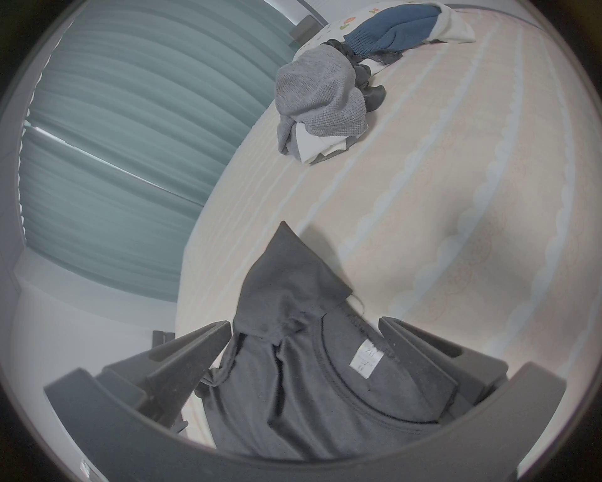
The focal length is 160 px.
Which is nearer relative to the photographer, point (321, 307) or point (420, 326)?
point (420, 326)

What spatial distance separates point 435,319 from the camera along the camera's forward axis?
9.1cm

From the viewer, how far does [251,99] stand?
95.6 centimetres

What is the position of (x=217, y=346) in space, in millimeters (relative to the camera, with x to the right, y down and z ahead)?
(-45, 57, 72)

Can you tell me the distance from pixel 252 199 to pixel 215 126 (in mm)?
1104

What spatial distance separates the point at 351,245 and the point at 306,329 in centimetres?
10.2

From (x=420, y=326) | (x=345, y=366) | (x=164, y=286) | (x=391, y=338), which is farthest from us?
(x=164, y=286)

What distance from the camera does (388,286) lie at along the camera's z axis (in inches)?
4.93

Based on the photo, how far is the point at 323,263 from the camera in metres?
0.155

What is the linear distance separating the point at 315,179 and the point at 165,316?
2663mm

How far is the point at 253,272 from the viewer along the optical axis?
7.74 inches

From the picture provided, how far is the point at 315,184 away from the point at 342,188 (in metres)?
0.053

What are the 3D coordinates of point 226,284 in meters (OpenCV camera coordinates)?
(-0.172, 0.100, 0.349)

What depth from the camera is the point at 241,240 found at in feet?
1.178

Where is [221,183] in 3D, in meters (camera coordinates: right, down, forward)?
(-0.449, -0.329, 0.840)

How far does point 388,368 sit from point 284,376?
126mm

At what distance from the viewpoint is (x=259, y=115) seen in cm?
106.3

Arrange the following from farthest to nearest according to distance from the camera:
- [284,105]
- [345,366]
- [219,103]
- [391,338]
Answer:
1. [219,103]
2. [284,105]
3. [345,366]
4. [391,338]

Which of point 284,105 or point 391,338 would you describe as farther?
point 284,105

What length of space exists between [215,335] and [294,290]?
0.104 metres

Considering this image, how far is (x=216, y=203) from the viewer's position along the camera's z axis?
0.724 m

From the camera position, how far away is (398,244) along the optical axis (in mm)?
129

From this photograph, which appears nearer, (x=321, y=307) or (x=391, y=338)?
(x=391, y=338)
